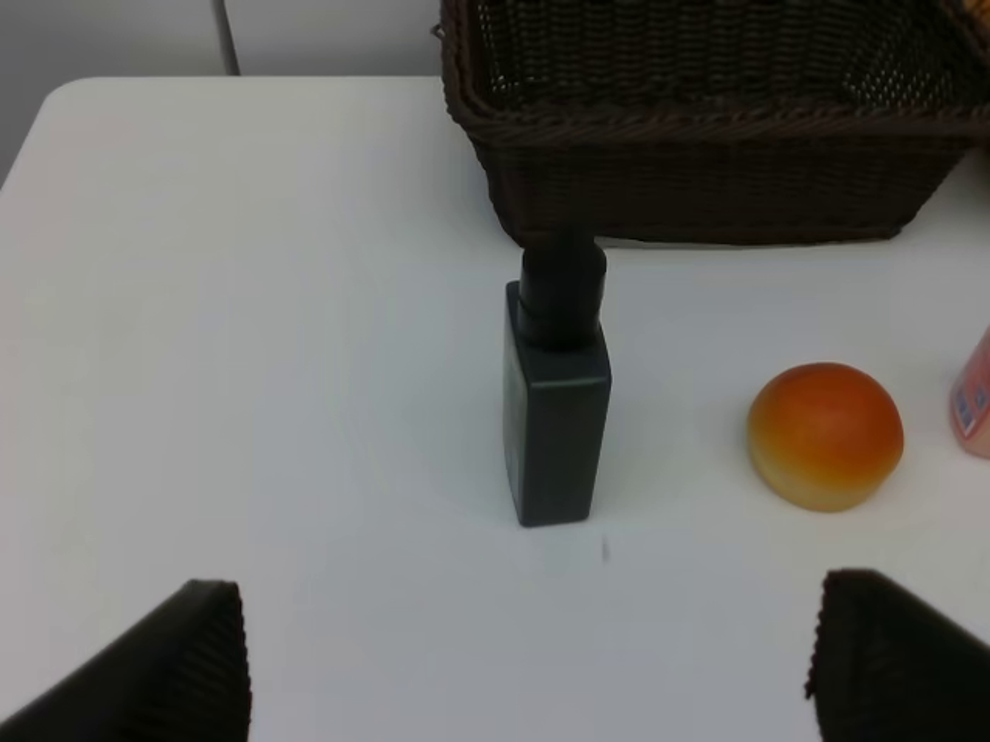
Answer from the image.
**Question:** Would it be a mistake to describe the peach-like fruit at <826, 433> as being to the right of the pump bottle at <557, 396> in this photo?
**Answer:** No

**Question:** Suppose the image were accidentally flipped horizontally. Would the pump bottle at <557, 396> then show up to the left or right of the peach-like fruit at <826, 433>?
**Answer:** Right

